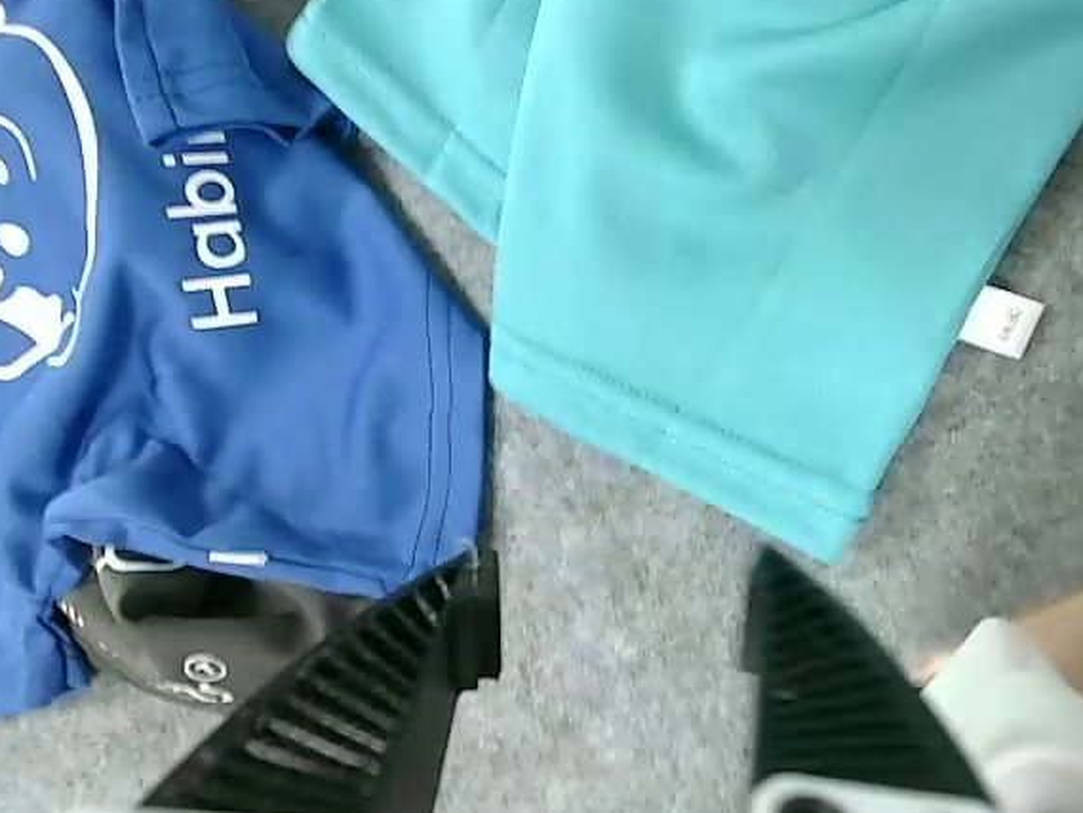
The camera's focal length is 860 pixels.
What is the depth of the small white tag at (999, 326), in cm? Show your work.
Physical size ≈ 1.4 cm
Edges: (991, 352), (1010, 294)
Size in pixels = √((1010 − 991)² + (352 − 294)²) = 61 px
Depth = focal length × physical size ÷ size in pixels = 860 × 1.4 ÷ 61 = 19.7 cm
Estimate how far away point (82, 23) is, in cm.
26.1
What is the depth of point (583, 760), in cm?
27.1
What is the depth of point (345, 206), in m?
0.265
